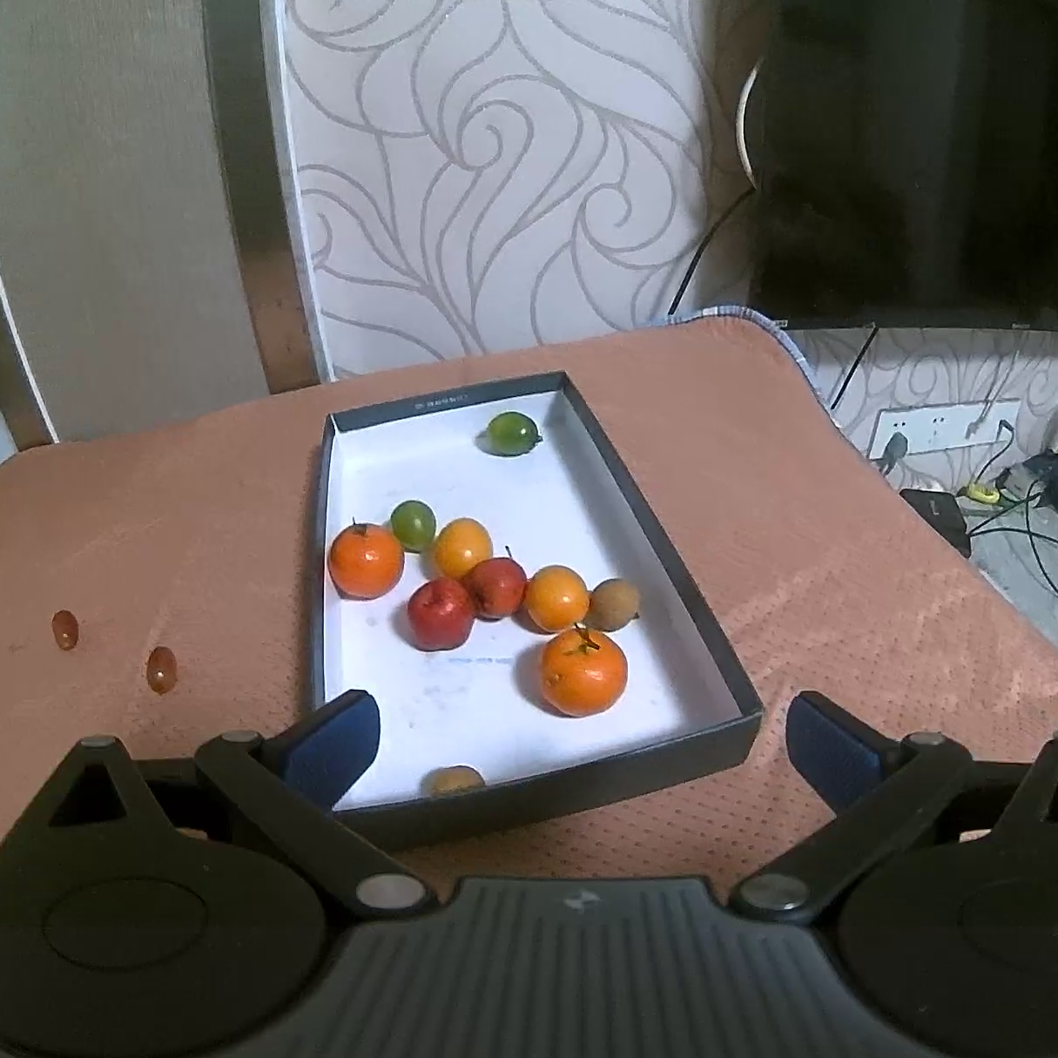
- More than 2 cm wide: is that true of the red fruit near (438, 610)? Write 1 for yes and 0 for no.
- 1
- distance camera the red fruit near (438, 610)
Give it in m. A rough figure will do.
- About 0.29 m.
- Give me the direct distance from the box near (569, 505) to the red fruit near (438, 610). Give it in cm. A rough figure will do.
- About 13 cm.
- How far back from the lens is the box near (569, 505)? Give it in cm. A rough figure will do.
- About 40 cm.
